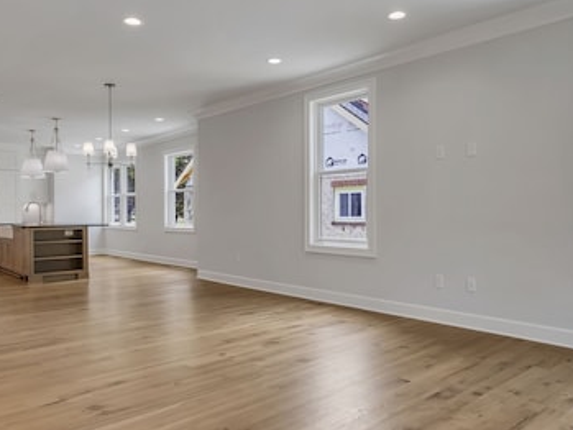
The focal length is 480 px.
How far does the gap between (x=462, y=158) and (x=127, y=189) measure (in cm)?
892

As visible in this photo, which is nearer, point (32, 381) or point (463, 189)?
point (32, 381)

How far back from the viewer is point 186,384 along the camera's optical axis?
3019 mm

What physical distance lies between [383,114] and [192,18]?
2199mm

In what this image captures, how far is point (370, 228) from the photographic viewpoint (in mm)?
5250

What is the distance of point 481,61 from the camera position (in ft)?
14.2

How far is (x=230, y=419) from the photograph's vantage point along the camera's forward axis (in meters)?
2.53

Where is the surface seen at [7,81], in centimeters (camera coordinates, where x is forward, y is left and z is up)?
(579, 339, 163)

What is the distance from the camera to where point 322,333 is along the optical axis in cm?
428

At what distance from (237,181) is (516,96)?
398cm

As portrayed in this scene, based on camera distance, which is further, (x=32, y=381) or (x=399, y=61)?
(x=399, y=61)

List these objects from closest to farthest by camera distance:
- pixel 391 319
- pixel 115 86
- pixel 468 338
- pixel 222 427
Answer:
pixel 222 427 → pixel 468 338 → pixel 391 319 → pixel 115 86

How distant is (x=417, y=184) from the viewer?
4.83m

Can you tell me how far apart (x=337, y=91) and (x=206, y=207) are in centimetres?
302

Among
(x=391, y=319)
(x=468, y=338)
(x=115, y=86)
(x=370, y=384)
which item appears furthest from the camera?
(x=115, y=86)

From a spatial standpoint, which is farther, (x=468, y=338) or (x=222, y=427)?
(x=468, y=338)

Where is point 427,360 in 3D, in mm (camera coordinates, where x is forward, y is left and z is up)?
(3516, -1009, -1038)

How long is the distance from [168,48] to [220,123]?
102 inches

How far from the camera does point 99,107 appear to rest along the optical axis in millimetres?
7306

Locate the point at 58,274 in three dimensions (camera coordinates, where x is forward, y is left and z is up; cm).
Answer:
(760, 360, -94)

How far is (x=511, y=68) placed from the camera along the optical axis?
4.14 metres

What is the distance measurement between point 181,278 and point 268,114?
10.2ft

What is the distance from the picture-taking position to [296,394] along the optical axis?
2.87 metres
